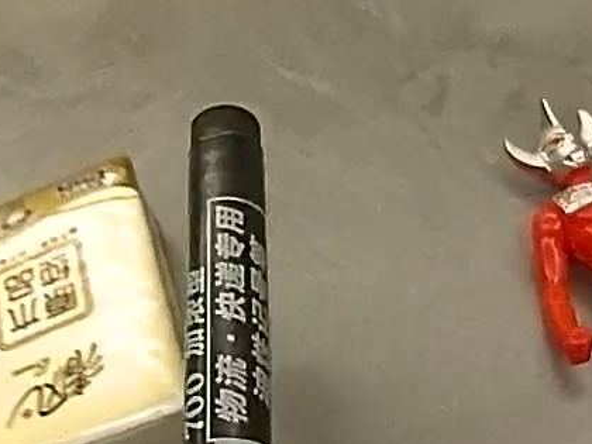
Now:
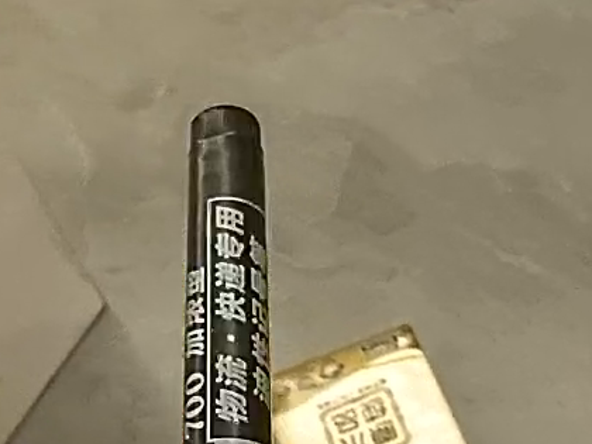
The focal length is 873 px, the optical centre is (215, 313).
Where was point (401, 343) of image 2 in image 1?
[108, 180]
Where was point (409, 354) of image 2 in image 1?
[115, 195]
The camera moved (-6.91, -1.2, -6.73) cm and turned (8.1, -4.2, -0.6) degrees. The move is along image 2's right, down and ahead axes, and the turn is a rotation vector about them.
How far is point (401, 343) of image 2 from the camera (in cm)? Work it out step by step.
Same point in image 1: (108, 180)
Lens distortion: small
With the camera's turn undone = (108, 180) rotated by (-8.1, 4.2, 0.6) degrees = (174, 304)
Shift in x = 174 − 401 = -227 px
Pixels from centre = 174 − 215 = -41 px
Depth = (focal length × move right − pixels from centre × move ahead) ÷ shift = (873 × (-6.91) − (-41) × (-6.73)) ÷ (-227) = (-6032.43 − 275.93) ÷ (-227) = -6308.36 ÷ (-227) = 27.8 cm
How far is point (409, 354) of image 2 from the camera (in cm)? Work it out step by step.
Same point in image 1: (115, 195)
Lens distortion: small
With the camera's turn undone = (115, 195) rotated by (-8.1, 4.2, 0.6) degrees = (181, 319)
Shift in x = 181 − 409 = -228 px
Pixels from centre = 181 − 215 = -34 px
Depth = (focal length × move right − pixels from centre × move ahead) ÷ shift = (873 × (-6.91) − (-34) × (-6.73)) ÷ (-228) = (-6032.43 − 228.82) ÷ (-228) = -6261.25 ÷ (-228) = 27.5 cm
